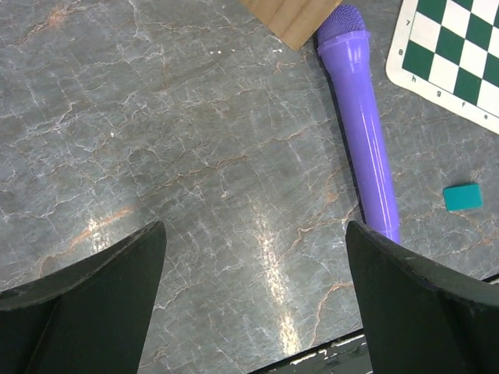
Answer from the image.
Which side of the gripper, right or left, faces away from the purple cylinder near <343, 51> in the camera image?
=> left
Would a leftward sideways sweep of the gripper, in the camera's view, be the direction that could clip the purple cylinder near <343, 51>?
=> no
